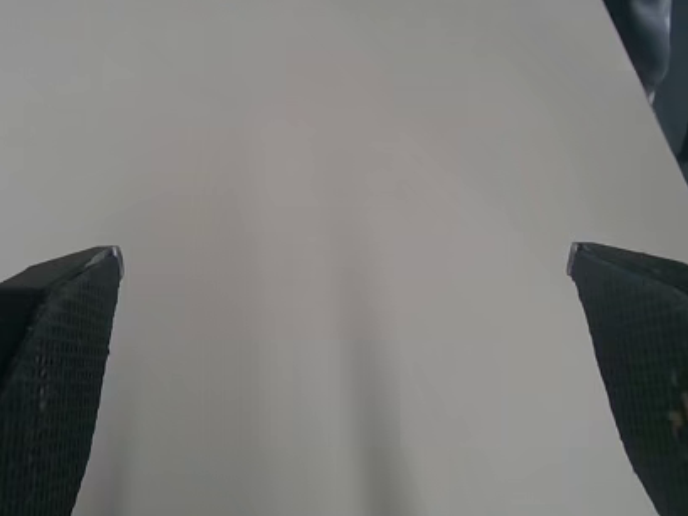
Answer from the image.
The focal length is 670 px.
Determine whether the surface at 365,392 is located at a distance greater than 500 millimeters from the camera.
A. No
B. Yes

A

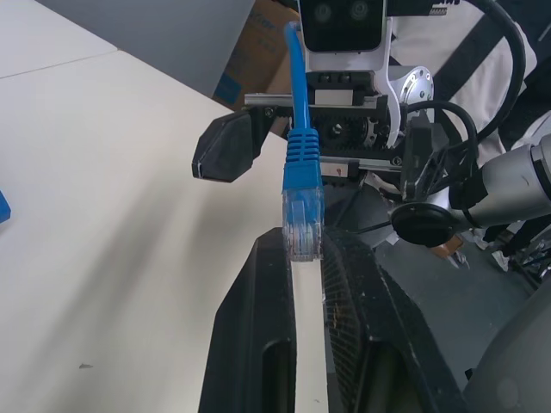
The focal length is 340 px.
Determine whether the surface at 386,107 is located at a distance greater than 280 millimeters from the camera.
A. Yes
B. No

B

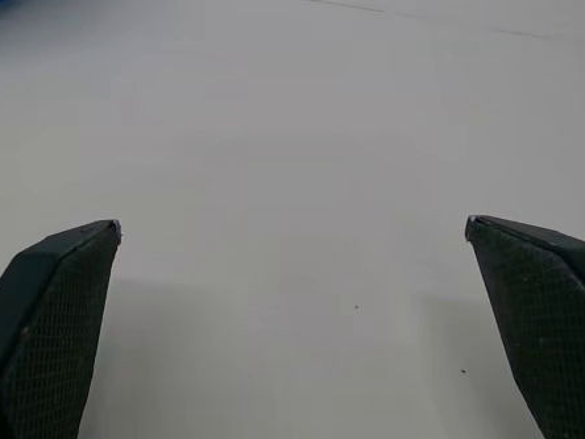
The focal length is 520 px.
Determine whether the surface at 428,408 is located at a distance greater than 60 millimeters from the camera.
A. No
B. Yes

B

